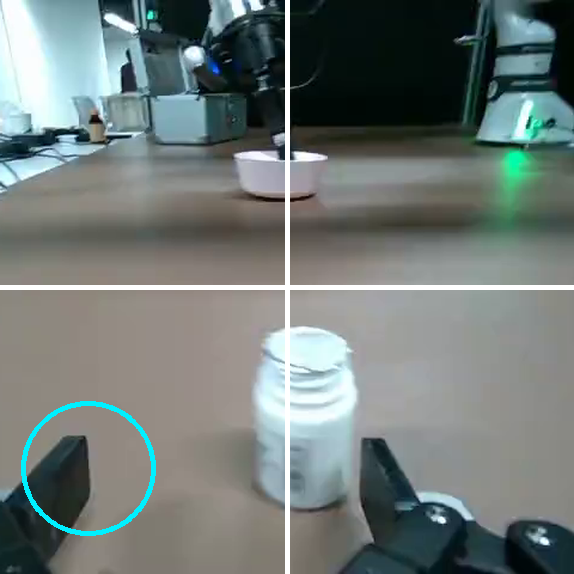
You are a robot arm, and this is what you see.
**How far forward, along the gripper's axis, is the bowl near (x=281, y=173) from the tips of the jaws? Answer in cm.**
42.1cm

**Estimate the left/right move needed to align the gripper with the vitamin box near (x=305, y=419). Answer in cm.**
2.5cm right

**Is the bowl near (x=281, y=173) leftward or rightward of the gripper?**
right

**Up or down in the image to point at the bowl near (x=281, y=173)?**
up

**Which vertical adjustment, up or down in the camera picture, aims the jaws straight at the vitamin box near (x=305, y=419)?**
up

